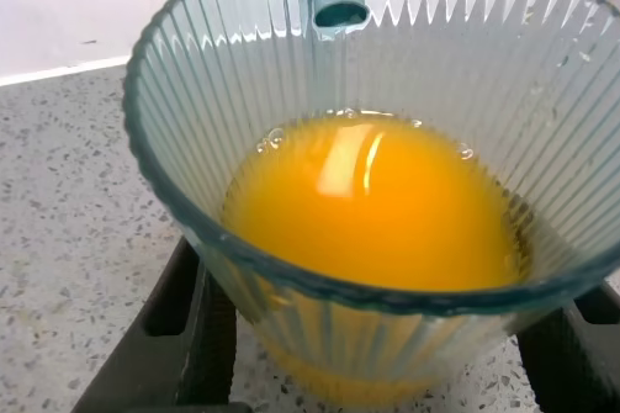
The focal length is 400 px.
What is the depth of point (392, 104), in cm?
13.1
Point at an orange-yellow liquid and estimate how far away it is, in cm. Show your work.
Position in the image: (360, 201)
Opposite edges: (237, 174), (508, 225)
Apparent size = sqrt((508 - 237)^2 + (225 - 174)^2) = 276 px
Real size: about 7.9 cm
Depth = focal length * real size / apparent size = 400 * 7.9 / 276 = 11.4 cm
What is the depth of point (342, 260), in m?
0.109
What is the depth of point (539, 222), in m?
0.103
